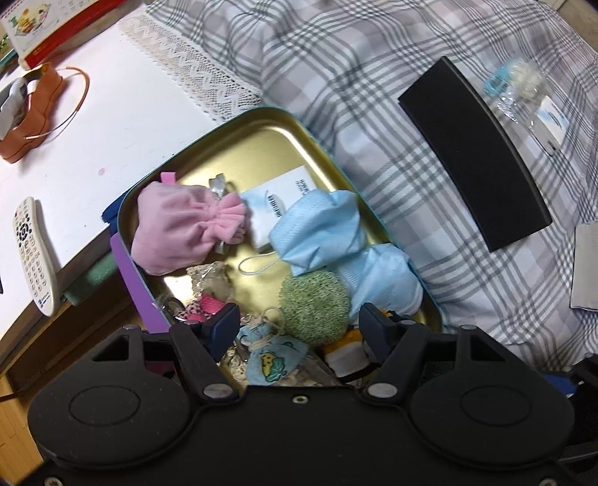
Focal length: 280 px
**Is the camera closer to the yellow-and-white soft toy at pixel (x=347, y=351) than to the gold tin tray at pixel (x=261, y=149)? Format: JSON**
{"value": true}

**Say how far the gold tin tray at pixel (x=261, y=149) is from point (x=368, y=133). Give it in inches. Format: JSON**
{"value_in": 4.3}

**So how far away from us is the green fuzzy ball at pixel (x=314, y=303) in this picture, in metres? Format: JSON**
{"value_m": 0.209}

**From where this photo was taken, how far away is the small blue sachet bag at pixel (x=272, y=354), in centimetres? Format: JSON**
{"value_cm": 20.0}

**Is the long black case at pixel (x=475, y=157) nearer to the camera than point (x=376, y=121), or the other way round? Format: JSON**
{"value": "long black case at pixel (x=475, y=157)"}

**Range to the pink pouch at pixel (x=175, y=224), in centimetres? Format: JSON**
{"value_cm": 20.0}

